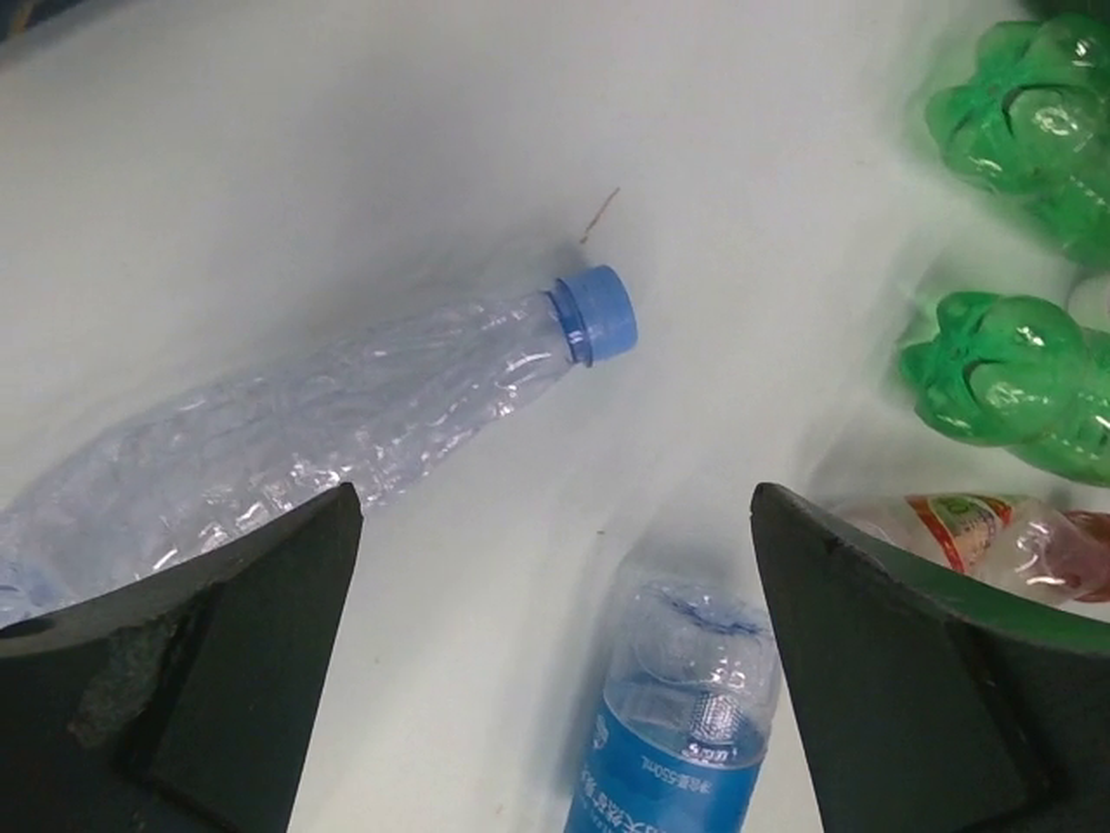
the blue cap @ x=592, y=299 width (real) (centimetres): 2.5
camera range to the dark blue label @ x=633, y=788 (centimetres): 22.4
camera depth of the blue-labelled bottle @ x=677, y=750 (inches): 8.9
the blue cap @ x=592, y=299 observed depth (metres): 0.233
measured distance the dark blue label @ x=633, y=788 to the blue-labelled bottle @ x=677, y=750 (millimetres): 19
